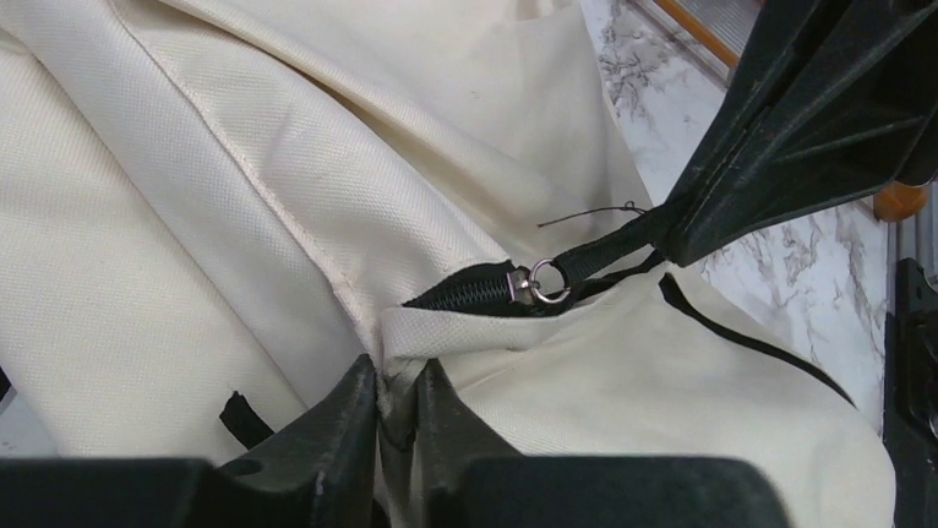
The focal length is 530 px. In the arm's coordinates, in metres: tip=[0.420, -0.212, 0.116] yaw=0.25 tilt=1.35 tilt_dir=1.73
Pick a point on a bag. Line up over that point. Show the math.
Bag: pixel (218, 172)
Where the gripper would land: (398, 367)
Error right in the picture ≈ -0.057 m
Error up in the picture ≈ 0.052 m
Picture right, in the arm's axes = (cos(yaw), sin(yaw)) = (cos(0.25), sin(0.25)) = (0.969, 0.247)
Picture up, in the arm's axes = (-sin(yaw), cos(yaw)) = (-0.247, 0.969)
Move = error right × picture right + error up × picture up = -0.057 × (0.969, 0.247) + 0.052 × (-0.247, 0.969) = (-0.068, 0.036) m
Goal = tip + move = (0.420, -0.212) + (-0.068, 0.036) = (0.352, -0.176) m
Distance to move = √((-0.068)² + 0.036²) = 0.077 m
Lined up before moving (within 0.02 m)? 0.077 ≥ 0.02, so no
